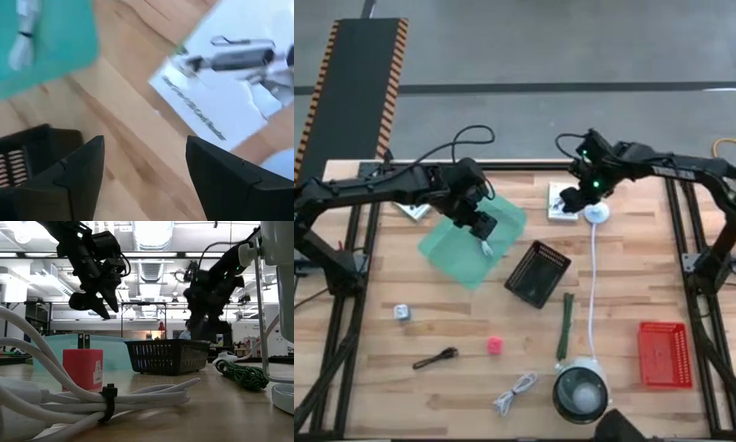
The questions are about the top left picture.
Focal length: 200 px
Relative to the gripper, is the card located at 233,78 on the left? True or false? False.
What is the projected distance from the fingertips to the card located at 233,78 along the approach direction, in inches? ~1.8 in.
